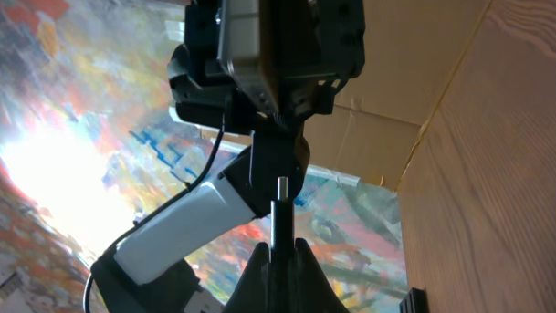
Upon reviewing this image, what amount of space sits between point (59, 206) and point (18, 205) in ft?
1.016

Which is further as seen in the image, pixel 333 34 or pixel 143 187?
pixel 143 187

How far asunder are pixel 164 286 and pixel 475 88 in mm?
586

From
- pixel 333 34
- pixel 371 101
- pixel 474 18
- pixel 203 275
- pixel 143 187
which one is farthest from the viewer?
pixel 203 275

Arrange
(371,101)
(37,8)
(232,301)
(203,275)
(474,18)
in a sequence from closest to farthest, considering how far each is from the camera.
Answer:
(232,301)
(474,18)
(371,101)
(37,8)
(203,275)

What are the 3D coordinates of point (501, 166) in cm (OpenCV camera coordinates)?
(29.6, 1.3, 39.1)

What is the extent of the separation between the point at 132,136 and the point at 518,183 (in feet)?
3.420

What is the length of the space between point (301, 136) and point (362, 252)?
0.873m

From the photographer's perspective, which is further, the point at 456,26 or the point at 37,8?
the point at 37,8

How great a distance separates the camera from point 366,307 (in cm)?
120.3

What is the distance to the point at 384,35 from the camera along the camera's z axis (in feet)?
2.096

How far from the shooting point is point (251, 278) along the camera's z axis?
0.072 m

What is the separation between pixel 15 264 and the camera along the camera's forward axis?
1948mm

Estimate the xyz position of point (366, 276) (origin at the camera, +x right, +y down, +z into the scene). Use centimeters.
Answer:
(32.9, 44.8, 110.2)

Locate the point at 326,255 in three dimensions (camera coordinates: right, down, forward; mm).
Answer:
(179, 368, 1099)

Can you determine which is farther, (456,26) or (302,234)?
(302,234)

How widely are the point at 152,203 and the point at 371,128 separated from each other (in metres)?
0.904

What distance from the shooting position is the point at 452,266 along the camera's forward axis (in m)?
0.444

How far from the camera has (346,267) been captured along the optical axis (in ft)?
3.625

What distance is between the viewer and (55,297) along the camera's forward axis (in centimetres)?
209.6

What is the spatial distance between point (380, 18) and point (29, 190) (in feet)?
5.475

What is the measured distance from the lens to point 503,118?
0.415 metres

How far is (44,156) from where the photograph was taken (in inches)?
48.16
